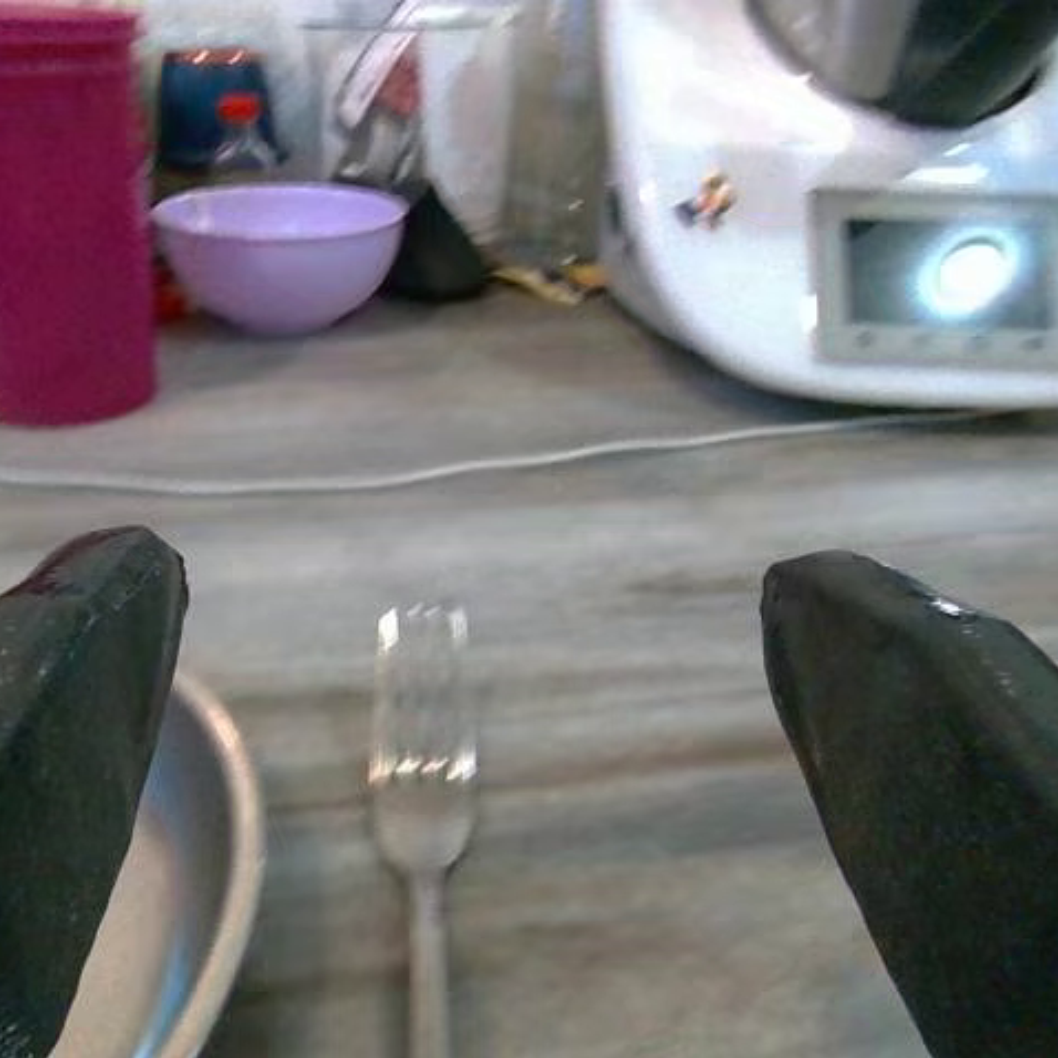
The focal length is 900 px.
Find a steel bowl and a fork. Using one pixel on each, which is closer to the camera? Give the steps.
Steel bowl: at (178, 842), depth ≈ 18.1 cm
Fork: at (421, 755), depth ≈ 22.6 cm
Comparison: 18.1 < 22.6
Closer: steel bowl
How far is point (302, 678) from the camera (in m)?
0.252
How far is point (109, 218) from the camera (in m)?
0.374
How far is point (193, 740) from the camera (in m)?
0.192
